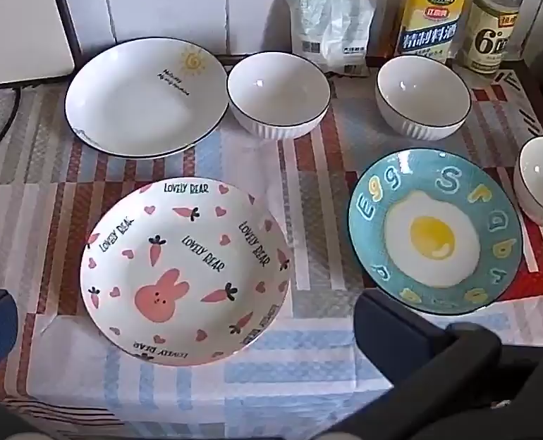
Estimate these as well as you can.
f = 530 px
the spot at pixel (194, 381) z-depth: 467 mm
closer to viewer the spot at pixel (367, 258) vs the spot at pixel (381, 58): the spot at pixel (367, 258)
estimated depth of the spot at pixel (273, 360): 481 mm
